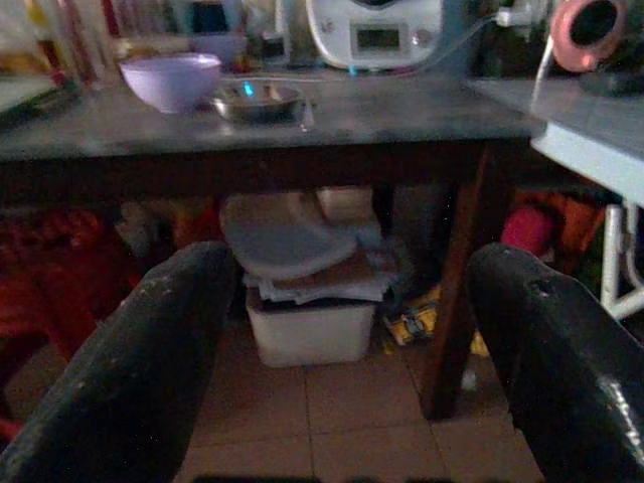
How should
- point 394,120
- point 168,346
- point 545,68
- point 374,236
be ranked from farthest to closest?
1. point 374,236
2. point 545,68
3. point 394,120
4. point 168,346

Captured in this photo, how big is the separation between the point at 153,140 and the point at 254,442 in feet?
2.155

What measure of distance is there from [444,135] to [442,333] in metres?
0.426

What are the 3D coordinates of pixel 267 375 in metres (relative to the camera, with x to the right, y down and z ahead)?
(-0.138, 0.320, 0.970)

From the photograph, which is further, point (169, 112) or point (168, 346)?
point (169, 112)

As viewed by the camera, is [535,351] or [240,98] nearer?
[535,351]

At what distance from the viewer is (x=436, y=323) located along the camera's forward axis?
0.835 m

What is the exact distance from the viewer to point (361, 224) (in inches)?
40.91

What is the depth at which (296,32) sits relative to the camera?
3.001ft

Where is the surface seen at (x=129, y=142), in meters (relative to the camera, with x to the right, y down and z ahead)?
(-0.239, -0.120, 0.497)

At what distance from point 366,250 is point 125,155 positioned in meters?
0.649

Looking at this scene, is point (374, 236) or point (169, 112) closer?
point (169, 112)

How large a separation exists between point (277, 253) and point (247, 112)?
45.9cm

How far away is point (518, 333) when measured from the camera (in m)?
0.077

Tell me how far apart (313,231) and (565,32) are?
0.642 meters

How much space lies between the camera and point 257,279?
37.51 inches

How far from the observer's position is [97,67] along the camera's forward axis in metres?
0.749

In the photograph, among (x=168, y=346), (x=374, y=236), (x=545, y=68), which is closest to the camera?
(x=168, y=346)

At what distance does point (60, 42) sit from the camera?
715 millimetres

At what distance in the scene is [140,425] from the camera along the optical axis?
0.198ft

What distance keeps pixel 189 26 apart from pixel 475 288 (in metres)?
0.952

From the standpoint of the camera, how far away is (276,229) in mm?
1006

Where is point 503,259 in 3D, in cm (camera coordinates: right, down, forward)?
(3.8, 0.4, 8.7)
